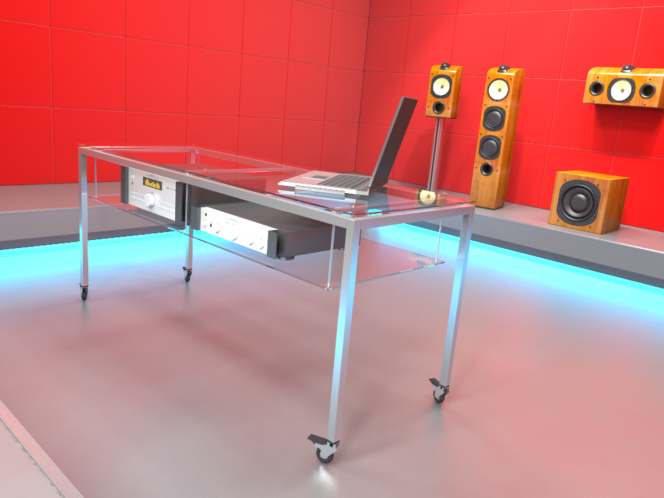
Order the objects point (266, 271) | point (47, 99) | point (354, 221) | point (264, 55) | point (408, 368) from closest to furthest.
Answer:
point (354, 221)
point (408, 368)
point (266, 271)
point (47, 99)
point (264, 55)

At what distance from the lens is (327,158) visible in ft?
19.0

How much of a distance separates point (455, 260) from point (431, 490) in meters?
2.49

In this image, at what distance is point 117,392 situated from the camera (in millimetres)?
1875

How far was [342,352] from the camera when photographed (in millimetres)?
1500

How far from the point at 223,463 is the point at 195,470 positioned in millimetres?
76

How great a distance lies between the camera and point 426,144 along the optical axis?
214 inches

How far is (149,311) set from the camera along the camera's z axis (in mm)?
2565

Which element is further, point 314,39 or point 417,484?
point 314,39

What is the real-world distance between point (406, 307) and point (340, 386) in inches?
55.5

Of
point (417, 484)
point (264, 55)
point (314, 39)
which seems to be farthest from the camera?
point (314, 39)

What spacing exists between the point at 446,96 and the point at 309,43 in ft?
4.67

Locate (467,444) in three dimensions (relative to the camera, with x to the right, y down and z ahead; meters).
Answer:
(0.40, 0.58, 1.75)

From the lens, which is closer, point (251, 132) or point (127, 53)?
point (127, 53)

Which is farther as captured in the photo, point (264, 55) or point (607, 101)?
point (264, 55)

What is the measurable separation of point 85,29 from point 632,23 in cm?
372

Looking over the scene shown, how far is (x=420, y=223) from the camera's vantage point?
16.0ft

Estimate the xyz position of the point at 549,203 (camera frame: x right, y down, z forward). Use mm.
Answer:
(1722, -360, 4697)

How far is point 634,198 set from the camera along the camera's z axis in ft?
14.0

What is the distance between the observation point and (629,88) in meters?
3.98

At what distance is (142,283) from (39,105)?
1.69 m

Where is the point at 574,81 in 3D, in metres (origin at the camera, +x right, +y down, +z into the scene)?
(1.82, -1.26, 4.45)

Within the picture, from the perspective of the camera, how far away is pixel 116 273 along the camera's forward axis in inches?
119
